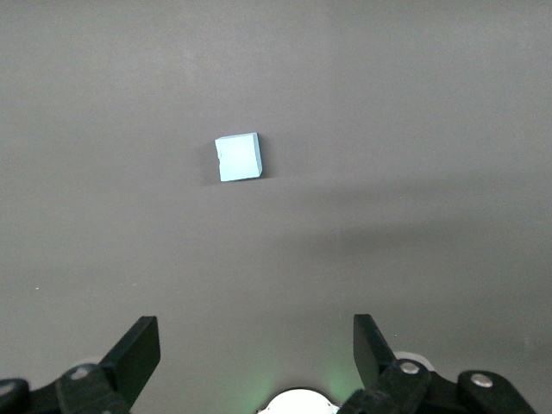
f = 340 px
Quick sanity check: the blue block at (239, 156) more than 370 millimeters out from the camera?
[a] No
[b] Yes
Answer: b
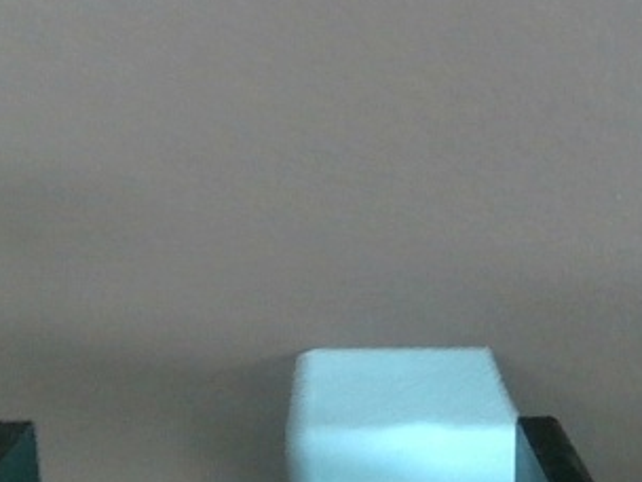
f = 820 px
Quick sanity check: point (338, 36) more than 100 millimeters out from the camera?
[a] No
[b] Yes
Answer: b
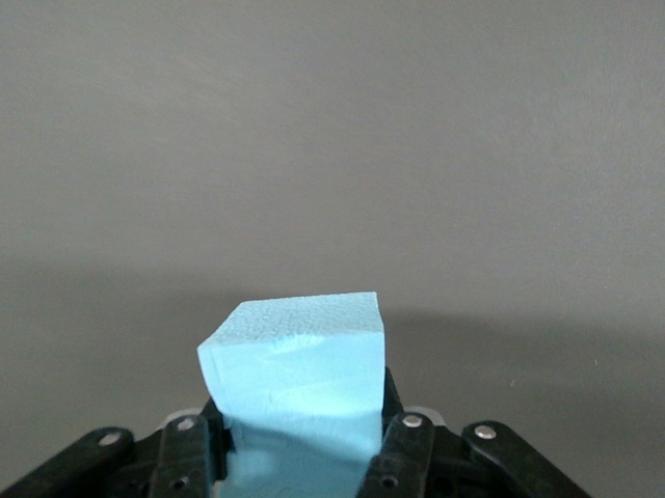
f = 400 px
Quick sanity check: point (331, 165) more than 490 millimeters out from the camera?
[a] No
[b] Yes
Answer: a
